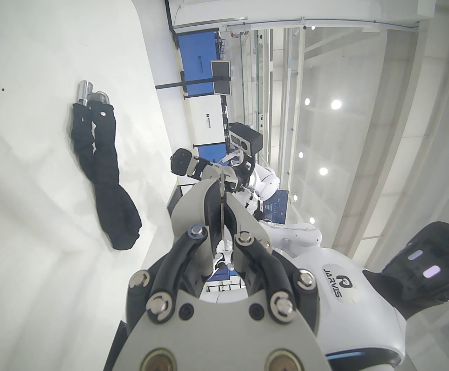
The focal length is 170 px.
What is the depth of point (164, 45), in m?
3.13
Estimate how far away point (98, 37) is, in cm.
29.7
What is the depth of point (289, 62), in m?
3.91
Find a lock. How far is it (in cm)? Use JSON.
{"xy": [101, 169], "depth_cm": 25.2}
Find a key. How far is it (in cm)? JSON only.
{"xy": [222, 212], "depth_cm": 12.4}
